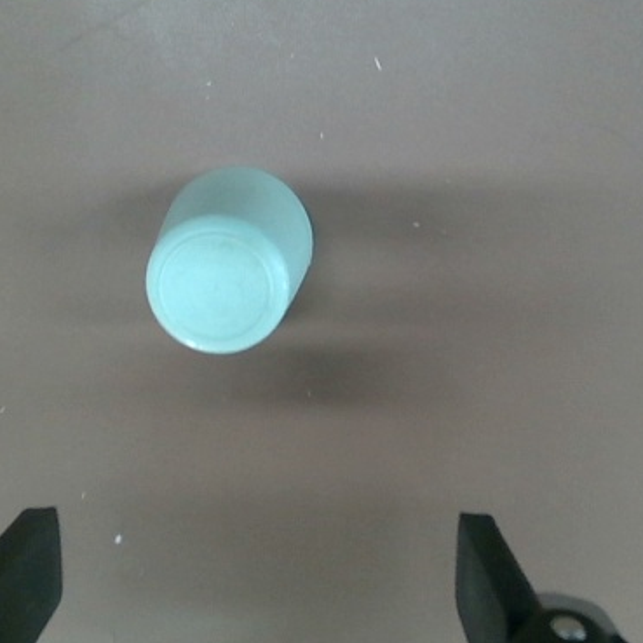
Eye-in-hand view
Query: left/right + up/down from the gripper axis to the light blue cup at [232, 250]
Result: Go 17 mm to the left and 61 mm up.
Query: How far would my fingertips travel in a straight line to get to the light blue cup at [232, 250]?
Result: 118 mm, roughly.
